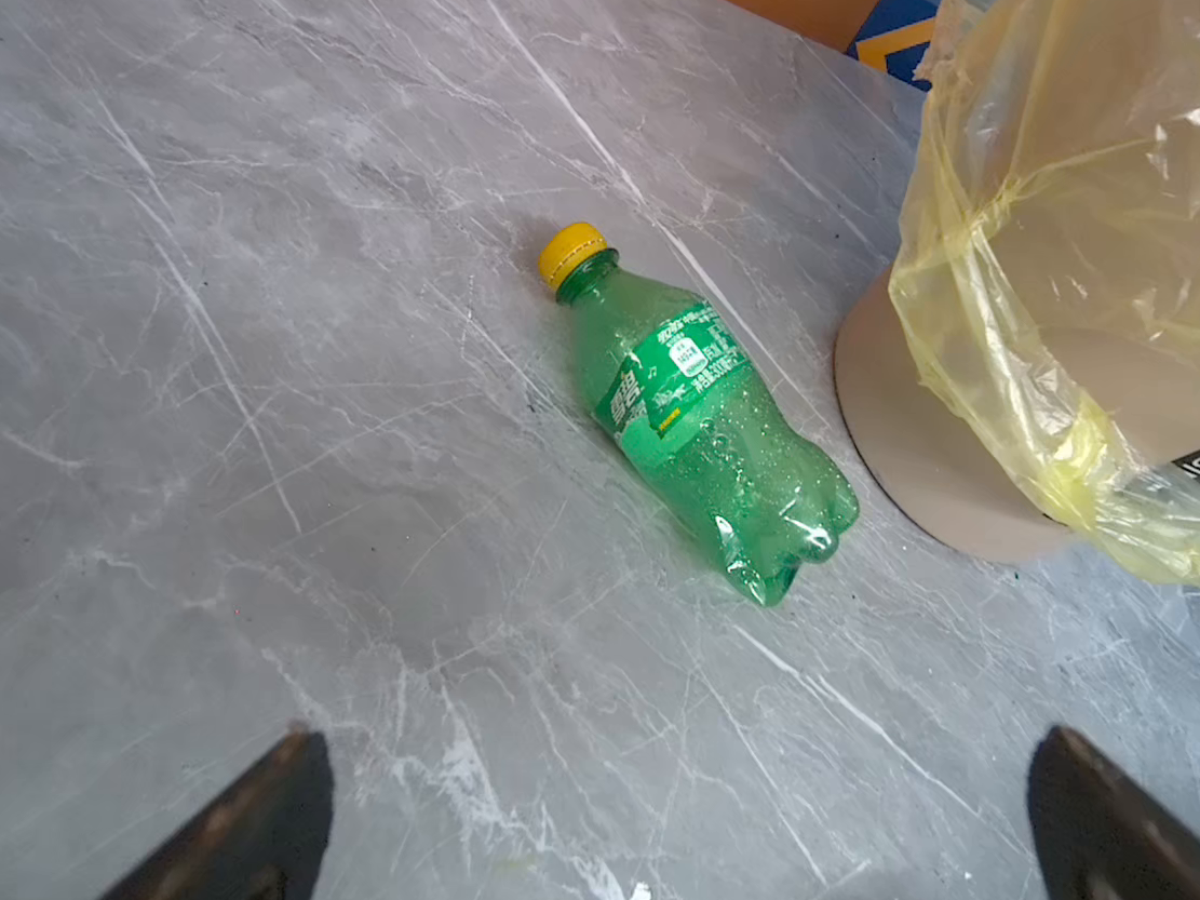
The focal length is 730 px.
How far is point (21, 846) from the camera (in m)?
0.183
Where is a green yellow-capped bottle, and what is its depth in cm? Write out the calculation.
Location: (755, 489)
Endpoints: (550, 242), (820, 561)
Size in pixels = sqrt((820 - 550)^2 + (561 - 242)^2) = 418 px
Actual size ≈ 15.8 cm
Depth = focal length * actual size / size in pixels = 730 * 15.8 / 418 = 27.6 cm
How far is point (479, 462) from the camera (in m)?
0.282
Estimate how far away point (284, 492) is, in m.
0.248
